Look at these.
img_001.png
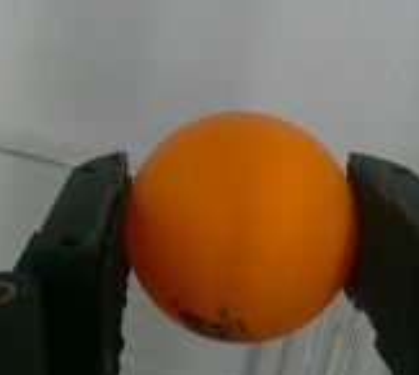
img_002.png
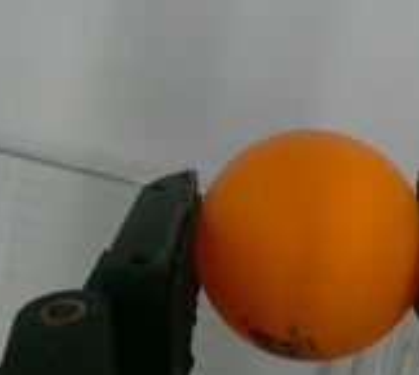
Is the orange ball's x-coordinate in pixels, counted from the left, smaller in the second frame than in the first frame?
no
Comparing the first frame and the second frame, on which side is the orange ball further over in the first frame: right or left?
left
